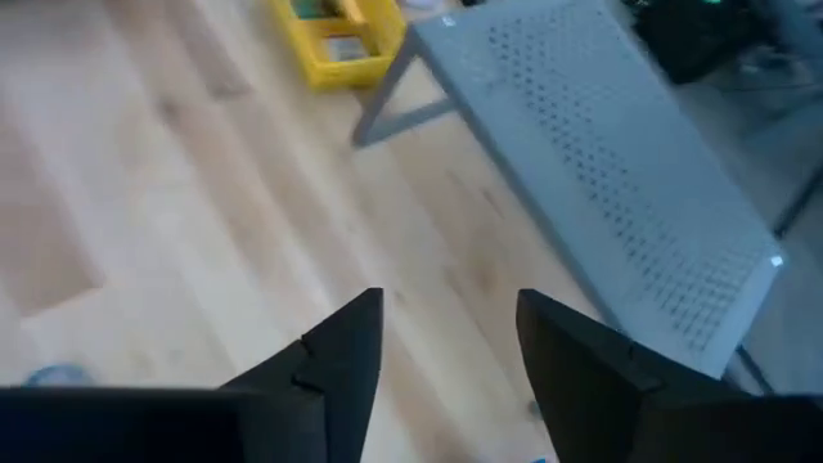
- So is the yellow basket at x=358, y=72 left of the fingers, or right of them?
= left
- How far in front of the end effector tip, along its axis, is the yellow basket at x=358, y=72, in mm? A rough figure will do. Leave out the unit.
= 338
- Please tell me how far I should go up or down in the tool frame to center on the yellow basket at x=358, y=72. I need it in mm. A rough figure will do. Leave out the unit. Count up as positive.
= +60
